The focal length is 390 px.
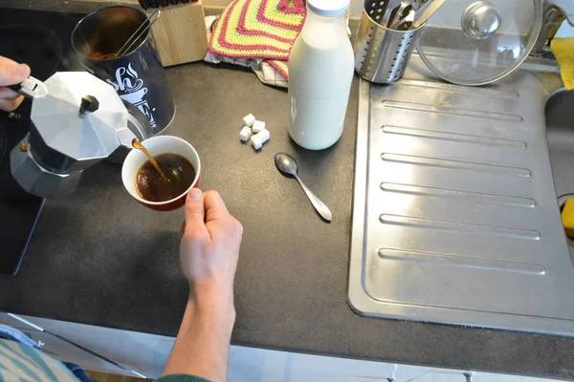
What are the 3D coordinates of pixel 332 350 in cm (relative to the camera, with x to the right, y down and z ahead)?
(7, 23, 57)

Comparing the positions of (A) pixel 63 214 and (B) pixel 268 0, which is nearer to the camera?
(A) pixel 63 214

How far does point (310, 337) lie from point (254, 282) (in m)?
0.12

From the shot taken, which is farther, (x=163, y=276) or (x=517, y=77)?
(x=517, y=77)

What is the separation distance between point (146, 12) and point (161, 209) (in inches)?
14.1

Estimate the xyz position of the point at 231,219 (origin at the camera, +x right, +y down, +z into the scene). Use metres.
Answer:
(-0.08, 0.04, 0.56)

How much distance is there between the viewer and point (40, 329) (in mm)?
699

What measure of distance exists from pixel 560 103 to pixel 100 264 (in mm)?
955

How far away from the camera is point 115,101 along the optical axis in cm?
54

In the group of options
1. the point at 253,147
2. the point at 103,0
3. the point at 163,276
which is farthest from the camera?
the point at 103,0

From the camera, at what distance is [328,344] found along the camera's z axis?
0.57m

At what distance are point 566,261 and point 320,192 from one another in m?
0.42

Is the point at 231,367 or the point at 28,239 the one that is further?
the point at 231,367

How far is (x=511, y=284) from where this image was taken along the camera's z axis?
619 millimetres

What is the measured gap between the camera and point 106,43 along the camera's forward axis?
0.66 meters

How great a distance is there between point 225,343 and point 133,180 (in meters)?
0.27

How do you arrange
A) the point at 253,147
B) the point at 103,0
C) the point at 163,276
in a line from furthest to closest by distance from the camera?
1. the point at 103,0
2. the point at 253,147
3. the point at 163,276

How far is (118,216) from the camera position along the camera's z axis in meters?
0.66

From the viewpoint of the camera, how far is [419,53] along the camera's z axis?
789 millimetres

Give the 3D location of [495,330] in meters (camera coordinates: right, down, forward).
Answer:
(0.31, 0.21, 0.59)

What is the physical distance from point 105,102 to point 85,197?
0.73 ft

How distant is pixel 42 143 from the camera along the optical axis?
56cm

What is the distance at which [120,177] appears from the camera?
2.29 feet
